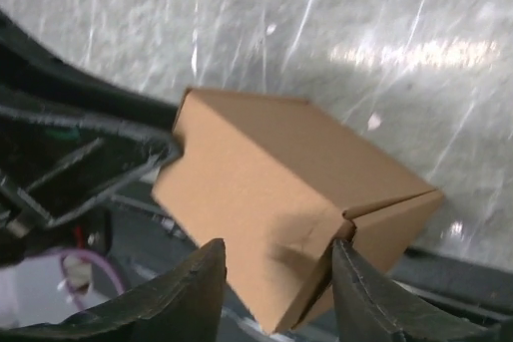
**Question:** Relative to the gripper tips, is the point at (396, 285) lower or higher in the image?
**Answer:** lower

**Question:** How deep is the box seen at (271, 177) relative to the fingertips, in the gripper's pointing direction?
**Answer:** 0.028 m

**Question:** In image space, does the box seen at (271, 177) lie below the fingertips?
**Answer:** no

